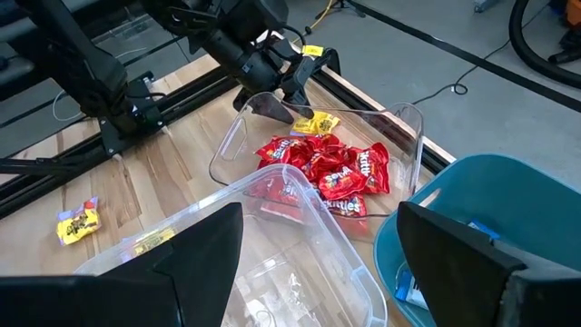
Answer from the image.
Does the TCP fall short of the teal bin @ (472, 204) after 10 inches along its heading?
No

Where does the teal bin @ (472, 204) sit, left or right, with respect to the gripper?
Right

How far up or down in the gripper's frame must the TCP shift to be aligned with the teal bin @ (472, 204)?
4.5 inches down

